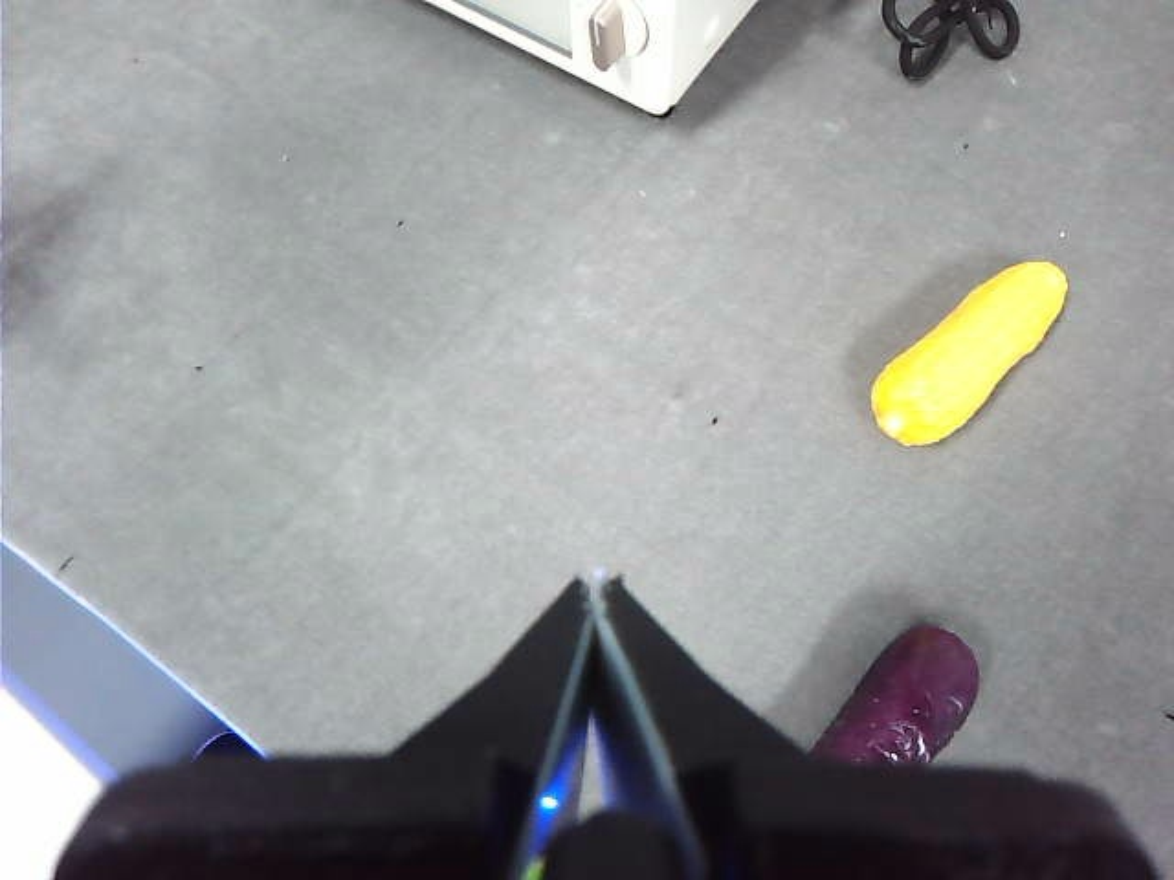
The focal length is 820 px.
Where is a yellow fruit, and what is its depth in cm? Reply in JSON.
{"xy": [940, 380], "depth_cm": 39.6}
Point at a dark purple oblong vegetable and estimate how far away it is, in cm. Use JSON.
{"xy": [914, 695], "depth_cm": 34.2}
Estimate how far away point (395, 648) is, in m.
0.391
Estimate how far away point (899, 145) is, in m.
0.499
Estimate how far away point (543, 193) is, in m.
0.487
